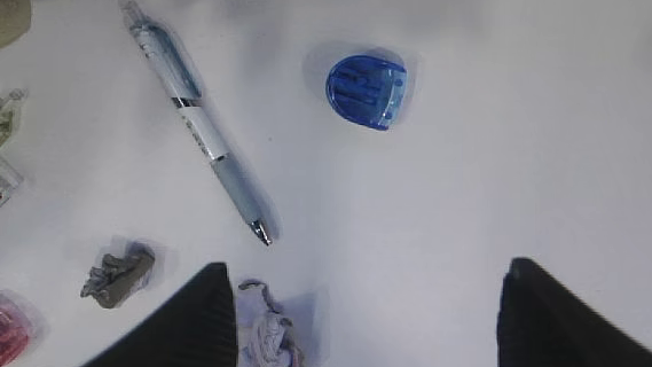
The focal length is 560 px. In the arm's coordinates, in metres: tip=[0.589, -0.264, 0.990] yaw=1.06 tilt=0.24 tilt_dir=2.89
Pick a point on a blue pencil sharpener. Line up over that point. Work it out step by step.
Blue pencil sharpener: at (368, 92)
Spot straight below the gripper: (378, 136)
Error right in the image ≈ -0.005 m
Error up in the image ≈ 0.026 m
Image right, in the arm's axes = (cos(yaw), sin(yaw)) = (cos(1.06), sin(1.06)) = (0.489, 0.872)
Image up, in the arm's axes = (-sin(yaw), cos(yaw)) = (-0.872, 0.489)
Move = error right × image right + error up × image up = -0.005 × (0.489, 0.872) + 0.026 × (-0.872, 0.489) = (-0.025, 0.008) m
Goal = tip + move = (0.589, -0.264) + (-0.025, 0.008) = (0.564, -0.256) m
Length of the move = √((-0.025)² + 0.008²) = 0.026 m
Lined up before moving (within 0.02 m)? 0.026 ≥ 0.02, so no
